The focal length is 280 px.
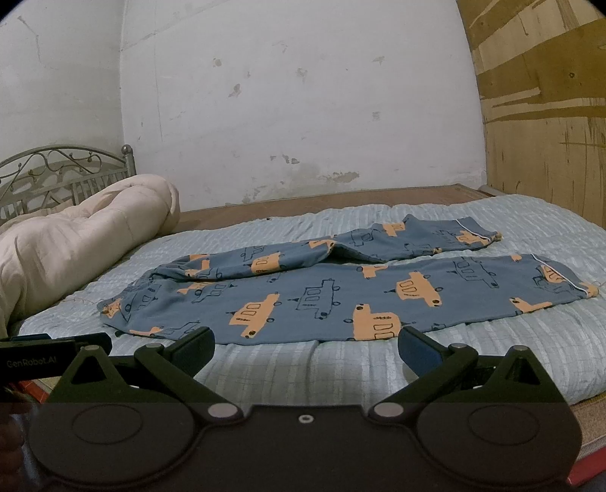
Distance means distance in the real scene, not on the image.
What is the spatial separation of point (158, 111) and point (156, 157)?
1.098ft

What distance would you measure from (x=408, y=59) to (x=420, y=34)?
19.0cm

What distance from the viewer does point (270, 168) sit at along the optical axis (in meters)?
1.570

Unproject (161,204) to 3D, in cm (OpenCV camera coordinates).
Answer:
(-56.5, -23.1, 97.7)

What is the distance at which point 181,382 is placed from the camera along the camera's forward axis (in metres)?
0.069

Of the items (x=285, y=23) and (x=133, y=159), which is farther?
(x=133, y=159)

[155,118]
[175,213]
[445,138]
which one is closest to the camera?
[175,213]

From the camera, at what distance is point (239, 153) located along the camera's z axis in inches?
61.72

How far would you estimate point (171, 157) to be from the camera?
5.418 feet

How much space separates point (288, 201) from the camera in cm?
145.5

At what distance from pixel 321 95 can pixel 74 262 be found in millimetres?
1395

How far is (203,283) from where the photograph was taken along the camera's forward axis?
1.421 ft

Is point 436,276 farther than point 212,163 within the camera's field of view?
No

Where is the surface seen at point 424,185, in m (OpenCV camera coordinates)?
(0.633, -0.429, 1.426)

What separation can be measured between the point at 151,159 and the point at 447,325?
2.061m

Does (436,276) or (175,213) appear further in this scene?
(175,213)

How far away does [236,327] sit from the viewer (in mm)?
292

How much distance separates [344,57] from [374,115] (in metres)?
0.375

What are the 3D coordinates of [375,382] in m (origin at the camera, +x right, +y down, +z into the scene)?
(0.048, 0.085, 0.188)

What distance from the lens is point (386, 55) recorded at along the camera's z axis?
118.8cm

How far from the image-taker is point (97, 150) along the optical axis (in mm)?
1378

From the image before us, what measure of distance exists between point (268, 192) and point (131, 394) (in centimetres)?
164.7

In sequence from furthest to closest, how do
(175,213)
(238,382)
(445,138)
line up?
(445,138) > (175,213) > (238,382)
